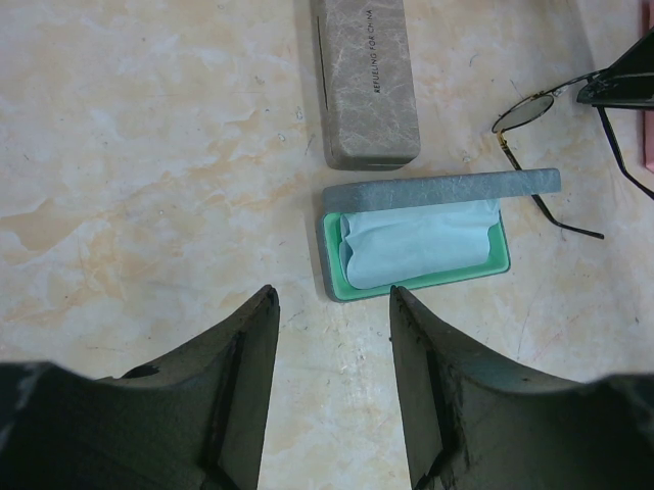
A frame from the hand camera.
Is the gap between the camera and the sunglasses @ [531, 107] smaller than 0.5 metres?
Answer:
Yes.
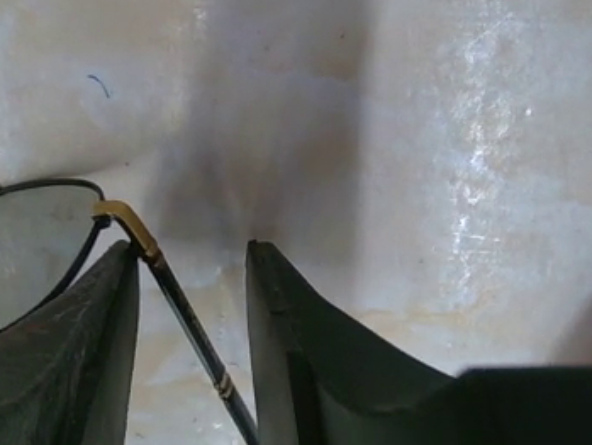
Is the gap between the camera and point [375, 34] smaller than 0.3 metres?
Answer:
Yes.
